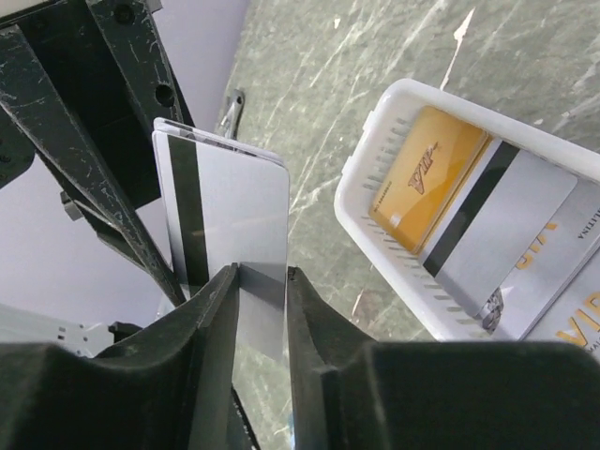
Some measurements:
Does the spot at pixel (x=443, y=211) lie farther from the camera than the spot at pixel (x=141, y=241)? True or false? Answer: True.
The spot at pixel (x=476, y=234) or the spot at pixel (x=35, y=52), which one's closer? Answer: The spot at pixel (x=35, y=52).
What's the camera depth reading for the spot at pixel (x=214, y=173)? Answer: 126 millimeters.
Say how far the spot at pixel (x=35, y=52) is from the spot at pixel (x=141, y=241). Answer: 81 millimeters.
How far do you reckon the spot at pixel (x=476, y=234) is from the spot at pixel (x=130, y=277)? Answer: 735 millimeters.
